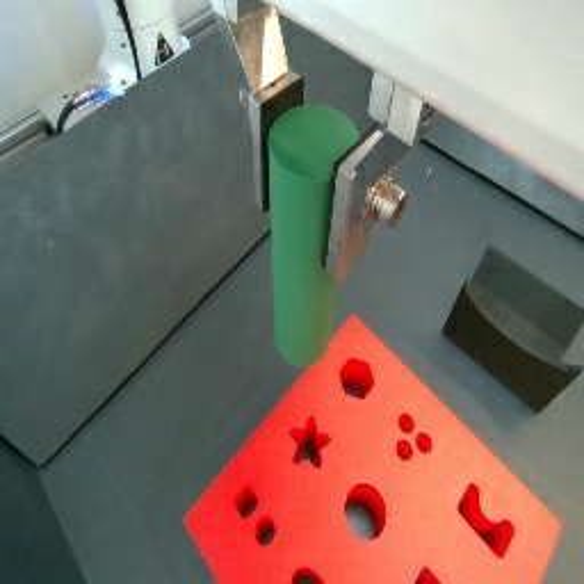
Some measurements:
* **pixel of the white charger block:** not visible
* **red block (x, y):** (309,491)
* **green round peg (x, y):** (304,240)
* **farther-by point (117,400) vs point (33,487) (millimeters):** 56
